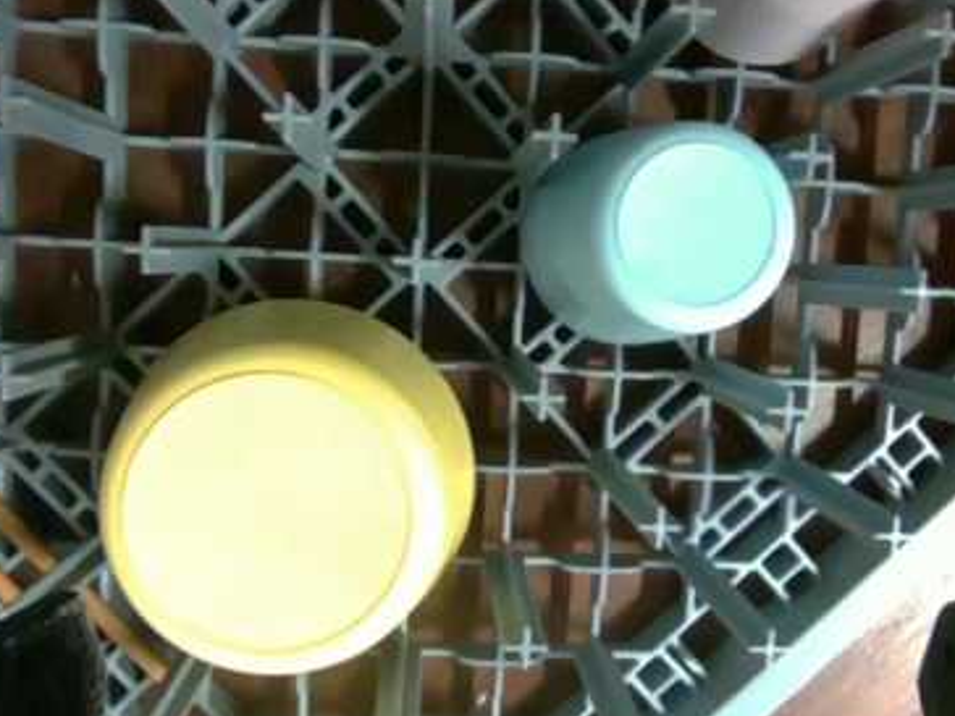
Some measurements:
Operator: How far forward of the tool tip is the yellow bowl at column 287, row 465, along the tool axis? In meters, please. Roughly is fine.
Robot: 0.13 meters
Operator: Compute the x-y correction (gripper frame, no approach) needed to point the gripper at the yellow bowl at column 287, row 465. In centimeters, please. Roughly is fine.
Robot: 6 centimeters to the left, 6 centimeters down
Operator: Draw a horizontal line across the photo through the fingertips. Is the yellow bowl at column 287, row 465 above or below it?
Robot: above
